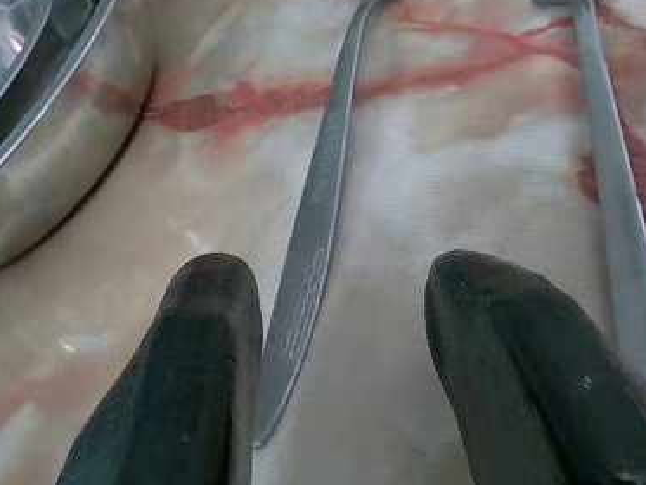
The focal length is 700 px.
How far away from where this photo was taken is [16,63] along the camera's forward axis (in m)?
0.222

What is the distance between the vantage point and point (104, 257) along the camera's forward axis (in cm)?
20.2

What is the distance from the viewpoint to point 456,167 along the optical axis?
148 mm

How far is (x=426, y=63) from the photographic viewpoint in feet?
0.568

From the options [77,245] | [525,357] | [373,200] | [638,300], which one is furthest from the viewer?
[77,245]

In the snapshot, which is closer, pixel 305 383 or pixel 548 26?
pixel 305 383

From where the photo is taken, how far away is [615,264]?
115mm

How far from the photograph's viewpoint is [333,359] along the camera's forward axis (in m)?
0.136

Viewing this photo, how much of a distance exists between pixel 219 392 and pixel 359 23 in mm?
143

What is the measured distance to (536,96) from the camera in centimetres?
14.8

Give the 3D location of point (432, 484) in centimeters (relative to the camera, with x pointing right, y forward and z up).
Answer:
(1.7, 11.2, -3.8)

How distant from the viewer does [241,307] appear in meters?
0.096

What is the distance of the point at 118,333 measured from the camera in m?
0.178

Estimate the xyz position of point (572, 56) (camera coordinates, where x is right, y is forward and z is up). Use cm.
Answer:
(5.2, 14.9, 3.9)

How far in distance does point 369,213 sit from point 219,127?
7.4 cm

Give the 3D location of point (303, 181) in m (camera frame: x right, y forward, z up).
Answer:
(-0.005, 0.173, 0.015)

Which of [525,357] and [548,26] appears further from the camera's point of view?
[548,26]

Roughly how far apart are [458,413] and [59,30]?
0.193 m

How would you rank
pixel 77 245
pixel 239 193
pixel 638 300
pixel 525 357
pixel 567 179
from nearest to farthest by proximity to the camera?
1. pixel 525 357
2. pixel 638 300
3. pixel 567 179
4. pixel 239 193
5. pixel 77 245

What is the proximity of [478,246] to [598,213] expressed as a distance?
0.021 m

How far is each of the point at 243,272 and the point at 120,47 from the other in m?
0.138

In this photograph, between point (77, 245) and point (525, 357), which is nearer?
point (525, 357)

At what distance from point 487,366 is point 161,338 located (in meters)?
0.039
